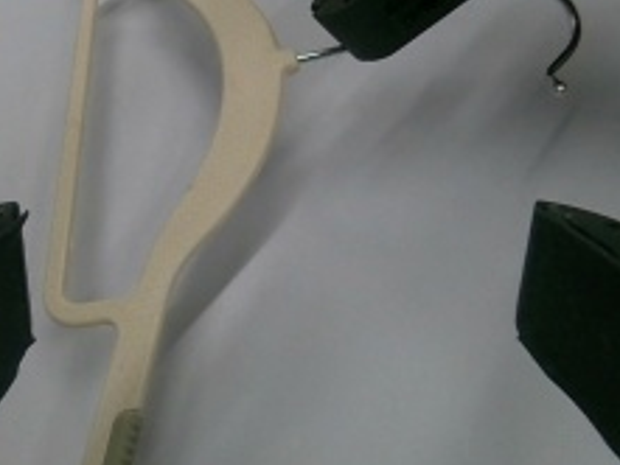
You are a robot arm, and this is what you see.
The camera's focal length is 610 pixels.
Can you tell if the surface at (152,250) is more than 17 inches away from the camera? Yes or no?
No.
Can you tell if the surface at (523,236) is more than 5 inches away from the camera? Yes or no?
Yes.
Can you tell if the surface at (352,99) is more than 21 inches away from the camera? Yes or no?
No.
Can you tell if the surface at (430,359) is more than 4 inches away from the camera? Yes or no?
Yes.
Can you tell if the surface at (245,130) is more than 5 inches away from the camera? Yes or no?
Yes.
